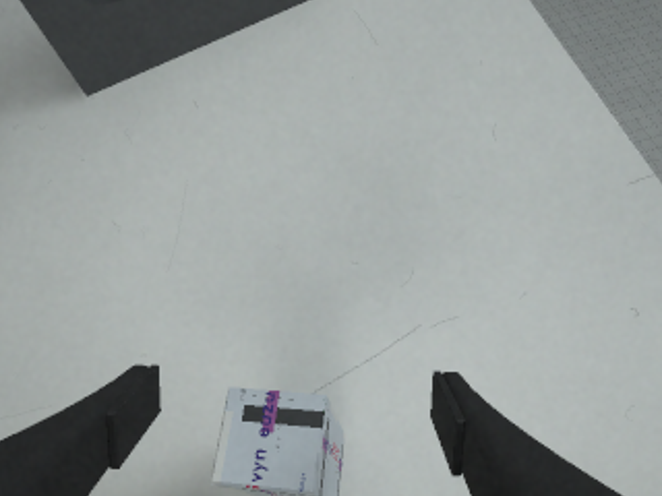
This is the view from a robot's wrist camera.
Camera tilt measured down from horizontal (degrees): 60
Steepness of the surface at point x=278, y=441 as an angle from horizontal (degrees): 0
